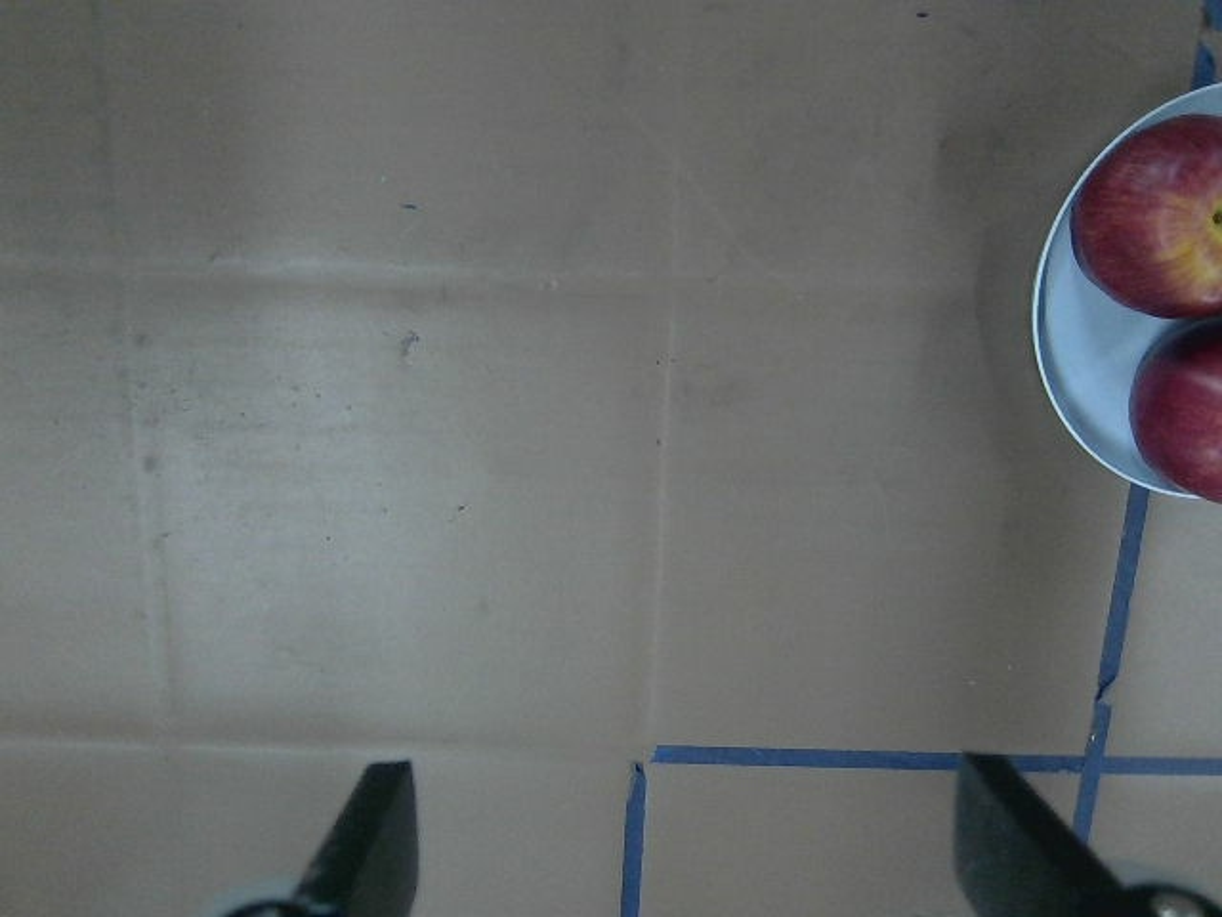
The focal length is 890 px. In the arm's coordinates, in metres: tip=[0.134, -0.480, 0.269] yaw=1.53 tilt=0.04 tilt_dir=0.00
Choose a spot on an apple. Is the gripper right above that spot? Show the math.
Apple: at (1148, 205)
Spot straight below the gripper: (639, 492)
Error right in the picture ≈ 0.193 m
Error up in the picture ≈ 0.122 m
Picture right, in the arm's axes = (cos(yaw), sin(yaw)) = (cos(1.53), sin(1.53)) = (0.041, 0.999)
Picture up, in the arm's axes = (-sin(yaw), cos(yaw)) = (-0.999, 0.041)
Move = error right × picture right + error up × picture up = 0.193 × (0.041, 0.999) + 0.122 × (-0.999, 0.041) = (-0.114, 0.198) m
Goal = tip + move = (0.134, -0.480) + (-0.114, 0.198) = (0.020, -0.282) m
Length of the move = √((-0.114)² + 0.198²) = 0.228 m
Lined up (within 0.02 m)? 0.228 ≥ 0.02, so no
